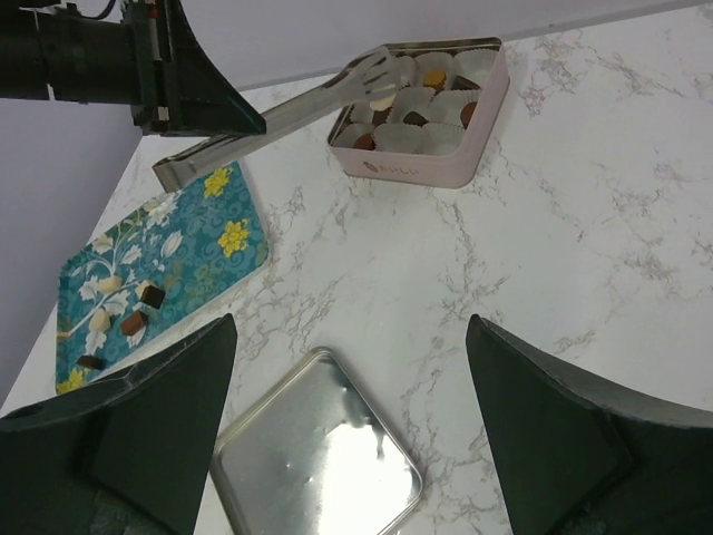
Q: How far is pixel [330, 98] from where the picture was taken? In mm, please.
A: 401 millimeters.
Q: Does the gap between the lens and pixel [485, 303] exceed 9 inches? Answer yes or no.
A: Yes
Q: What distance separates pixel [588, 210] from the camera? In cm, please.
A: It's about 43.1 centimeters away.
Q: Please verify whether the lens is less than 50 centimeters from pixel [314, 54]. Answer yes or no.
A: No
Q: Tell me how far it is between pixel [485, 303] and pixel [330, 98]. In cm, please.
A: approx 24.7 centimeters
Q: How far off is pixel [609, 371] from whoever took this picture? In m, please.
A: About 0.362 meters from the camera.
